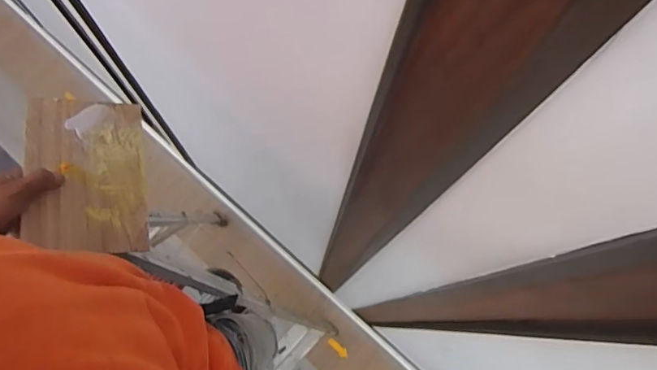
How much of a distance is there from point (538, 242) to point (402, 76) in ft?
0.618

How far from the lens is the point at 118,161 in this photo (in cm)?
72.3

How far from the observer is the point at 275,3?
138.2 centimetres

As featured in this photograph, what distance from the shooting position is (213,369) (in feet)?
1.747

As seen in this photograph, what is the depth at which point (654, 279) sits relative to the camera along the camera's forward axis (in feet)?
1.122

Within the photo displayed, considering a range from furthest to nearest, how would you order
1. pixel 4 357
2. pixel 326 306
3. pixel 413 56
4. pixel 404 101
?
pixel 326 306, pixel 404 101, pixel 413 56, pixel 4 357

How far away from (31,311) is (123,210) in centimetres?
45.7

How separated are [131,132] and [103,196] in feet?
0.387

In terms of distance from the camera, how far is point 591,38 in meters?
0.232

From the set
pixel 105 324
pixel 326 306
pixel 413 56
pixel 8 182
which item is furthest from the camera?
pixel 326 306

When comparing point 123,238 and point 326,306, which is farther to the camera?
point 326,306

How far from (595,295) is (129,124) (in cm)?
66.1

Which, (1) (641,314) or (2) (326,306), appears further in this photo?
(2) (326,306)

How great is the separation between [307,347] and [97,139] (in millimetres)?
2016

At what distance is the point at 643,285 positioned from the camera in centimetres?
36.1

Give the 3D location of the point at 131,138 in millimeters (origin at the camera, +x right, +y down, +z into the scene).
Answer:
(-301, -71, 755)

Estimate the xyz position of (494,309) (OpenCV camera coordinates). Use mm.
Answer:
(240, 180, 727)

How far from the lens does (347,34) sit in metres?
1.457

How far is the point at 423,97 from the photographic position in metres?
0.399

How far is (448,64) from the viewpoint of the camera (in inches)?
13.65

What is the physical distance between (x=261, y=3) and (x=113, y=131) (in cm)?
78.2

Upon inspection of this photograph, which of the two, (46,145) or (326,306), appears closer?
(46,145)

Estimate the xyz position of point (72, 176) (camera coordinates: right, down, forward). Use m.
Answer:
(-0.358, -0.012, 0.687)
